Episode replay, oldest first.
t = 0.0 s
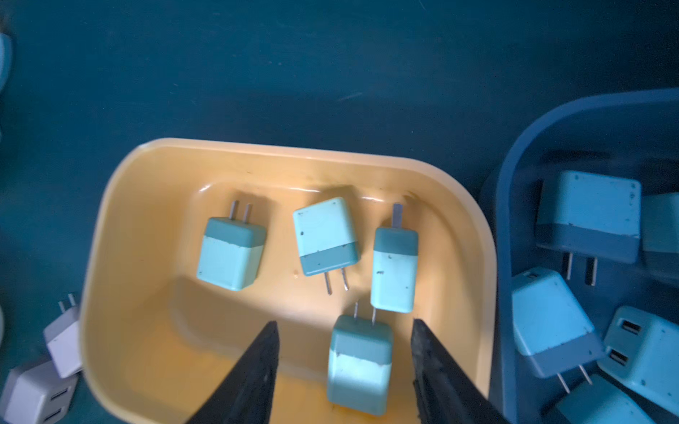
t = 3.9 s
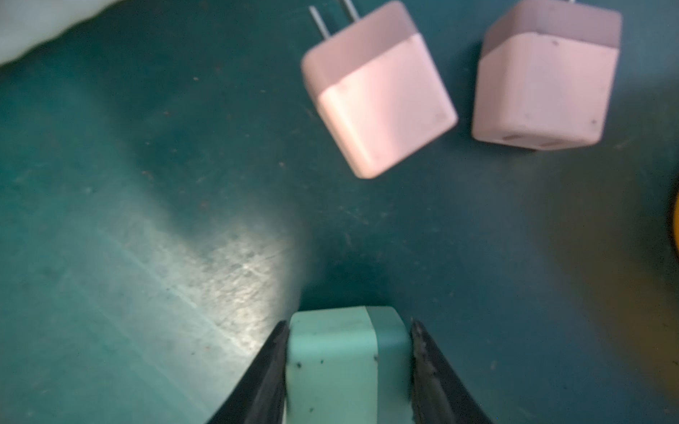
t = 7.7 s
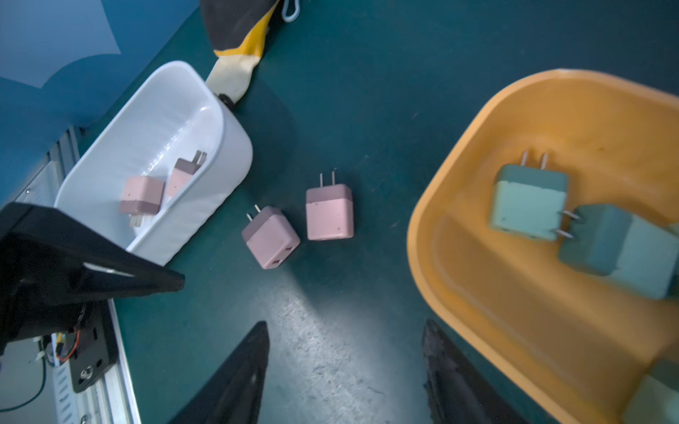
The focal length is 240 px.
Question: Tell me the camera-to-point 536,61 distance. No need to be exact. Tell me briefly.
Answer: I'd estimate 21 centimetres.

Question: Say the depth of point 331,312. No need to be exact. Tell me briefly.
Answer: The camera is 23 centimetres from point 331,312.

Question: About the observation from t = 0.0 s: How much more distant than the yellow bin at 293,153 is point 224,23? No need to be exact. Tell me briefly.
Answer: Depth difference is 10 centimetres.

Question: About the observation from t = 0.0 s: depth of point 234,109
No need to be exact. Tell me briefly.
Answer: 23 centimetres.

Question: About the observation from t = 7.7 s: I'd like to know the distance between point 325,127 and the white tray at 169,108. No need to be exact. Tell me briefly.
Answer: That's roughly 20 centimetres.

